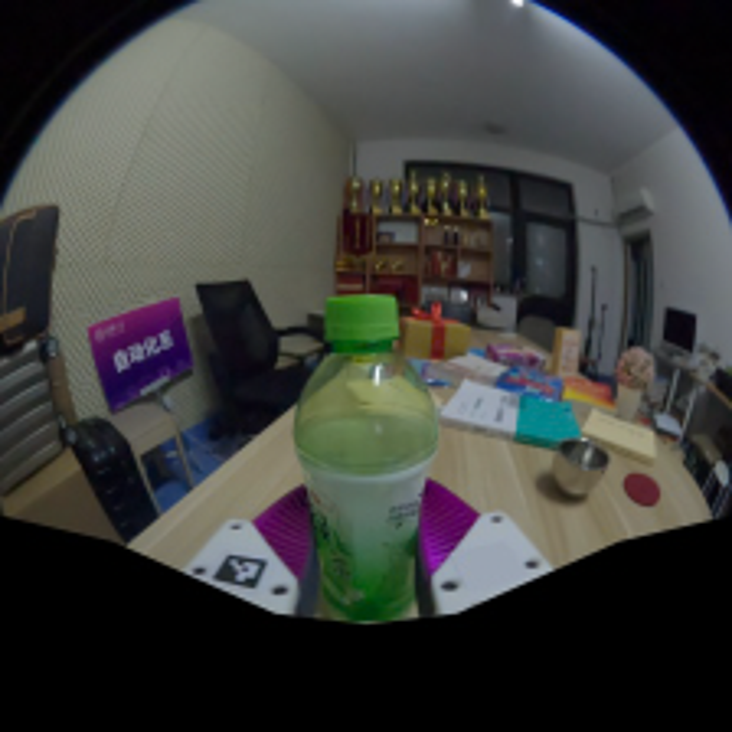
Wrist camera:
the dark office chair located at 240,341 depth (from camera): 1370 millimeters
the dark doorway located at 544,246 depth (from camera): 2718 millimeters
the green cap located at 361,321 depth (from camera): 85 millimeters
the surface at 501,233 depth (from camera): 2822 millimeters
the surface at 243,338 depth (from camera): 1397 millimeters
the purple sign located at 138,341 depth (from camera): 1023 millimeters
